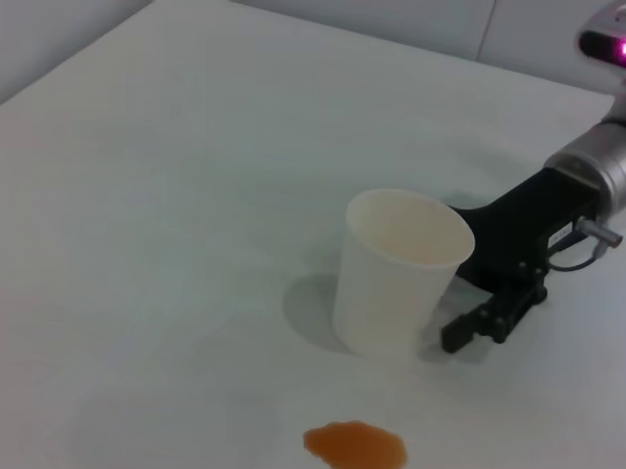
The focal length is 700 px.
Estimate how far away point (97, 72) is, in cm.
65.1
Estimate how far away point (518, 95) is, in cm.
74.6
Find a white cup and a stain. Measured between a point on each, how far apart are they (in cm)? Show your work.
White cup: pixel (408, 242), depth: about 41.9 cm
Stain: pixel (356, 448), depth: about 36.7 cm
Gap in the image plane: about 11.7 cm
Depth gap = 41.9 - 36.7 = 5.2 cm
Straight-line distance = sqrt(gap in the image plane^2 + depth gap^2) = sqrt(11.7^2 + 5.2^2) = 12.8 cm
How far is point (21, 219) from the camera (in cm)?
47.1
